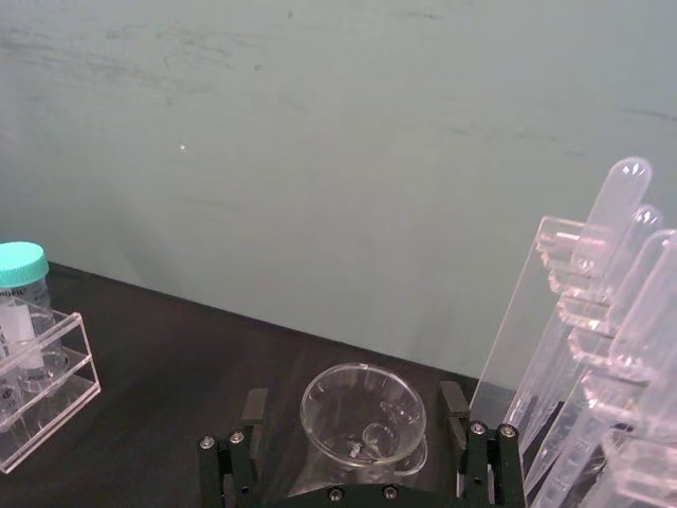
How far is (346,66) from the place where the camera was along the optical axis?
522 mm

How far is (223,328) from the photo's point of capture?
39.1 cm

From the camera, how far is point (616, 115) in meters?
0.464

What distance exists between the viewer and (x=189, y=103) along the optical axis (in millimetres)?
612

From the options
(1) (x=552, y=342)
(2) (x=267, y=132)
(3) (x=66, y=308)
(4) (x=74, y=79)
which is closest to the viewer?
(1) (x=552, y=342)

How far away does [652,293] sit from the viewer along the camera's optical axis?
0.403ft

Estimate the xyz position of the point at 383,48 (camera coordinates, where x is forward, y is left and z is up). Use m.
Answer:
(0.498, -0.056, 0.249)

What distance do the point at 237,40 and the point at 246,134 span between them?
12.4 cm

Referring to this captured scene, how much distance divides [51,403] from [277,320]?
508 mm

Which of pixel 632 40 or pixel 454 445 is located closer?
pixel 454 445

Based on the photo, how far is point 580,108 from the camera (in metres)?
0.469

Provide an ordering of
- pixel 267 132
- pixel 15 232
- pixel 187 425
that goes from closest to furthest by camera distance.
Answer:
1. pixel 187 425
2. pixel 267 132
3. pixel 15 232

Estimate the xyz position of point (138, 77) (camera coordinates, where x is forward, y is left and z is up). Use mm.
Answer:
(615, 296, 264)

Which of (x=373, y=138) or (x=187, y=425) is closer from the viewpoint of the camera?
(x=187, y=425)

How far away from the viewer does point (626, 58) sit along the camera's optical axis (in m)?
0.440

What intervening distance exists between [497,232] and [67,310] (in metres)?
0.514

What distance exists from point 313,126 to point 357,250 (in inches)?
7.83

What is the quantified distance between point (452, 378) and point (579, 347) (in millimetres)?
233

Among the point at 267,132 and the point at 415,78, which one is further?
the point at 267,132

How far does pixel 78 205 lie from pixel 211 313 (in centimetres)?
53.3

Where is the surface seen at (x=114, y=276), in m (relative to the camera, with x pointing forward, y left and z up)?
(0.841, 0.451, -0.044)

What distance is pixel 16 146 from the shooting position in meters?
0.740

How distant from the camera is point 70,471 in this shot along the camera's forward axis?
10.37 inches
